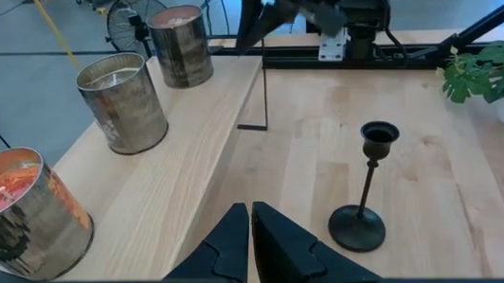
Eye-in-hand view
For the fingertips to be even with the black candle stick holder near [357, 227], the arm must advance 240 mm.
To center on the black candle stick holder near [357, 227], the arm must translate right.
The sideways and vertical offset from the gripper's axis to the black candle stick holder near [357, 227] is 168 mm to the right and 159 mm down.
